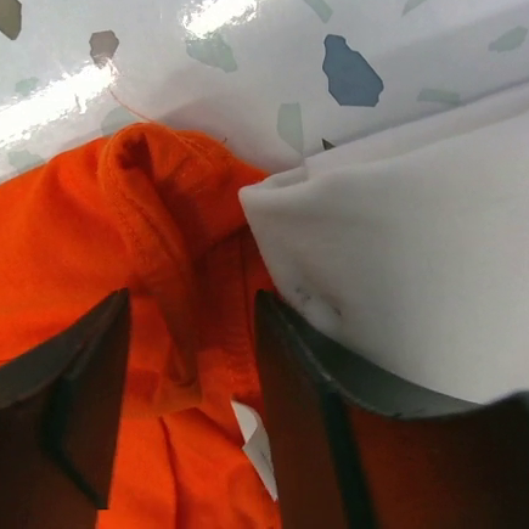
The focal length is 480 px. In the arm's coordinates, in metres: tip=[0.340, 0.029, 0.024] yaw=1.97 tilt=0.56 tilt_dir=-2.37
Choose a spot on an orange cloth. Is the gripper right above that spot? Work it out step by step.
Orange cloth: pixel (135, 209)
Going straight down, the gripper lands at: (191, 302)
Error right in the picture ≈ -0.015 m
Error up in the picture ≈ 0.031 m
Picture right, in the arm's axes = (cos(yaw), sin(yaw)) = (cos(1.97), sin(1.97)) = (-0.389, 0.921)
Picture up, in the arm's axes = (-sin(yaw), cos(yaw)) = (-0.921, -0.389)
Move = error right × picture right + error up × picture up = -0.015 × (-0.389, 0.921) + 0.031 × (-0.921, -0.389) = (-0.023, -0.026) m
Target = tip + move = (0.340, 0.029) + (-0.023, -0.026) = (0.317, 0.003) m
Distance to move = √((-0.023)² + (-0.026)²) = 0.035 m
Lined up (within 0.02 m)? 0.035 ≥ 0.02, so no
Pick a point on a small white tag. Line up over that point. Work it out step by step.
Small white tag: pixel (249, 420)
Going straight down, the gripper lands at: (191, 302)
Error right in the picture ≈ 0.019 m
Error up in the picture ≈ -0.048 m
Picture right, in the arm's axes = (cos(yaw), sin(yaw)) = (cos(1.97), sin(1.97)) = (-0.389, 0.921)
Picture up, in the arm's axes = (-sin(yaw), cos(yaw)) = (-0.921, -0.389)
Move = error right × picture right + error up × picture up = 0.019 × (-0.389, 0.921) + (-0.048) × (-0.921, -0.389) = (0.037, 0.036) m
Target = tip + move = (0.340, 0.029) + (0.037, 0.036) = (0.377, 0.065) m
Distance to move = √(0.037² + 0.036²) = 0.052 m
Already lined up (within 0.02 m)? 0.052 ≥ 0.02, so no
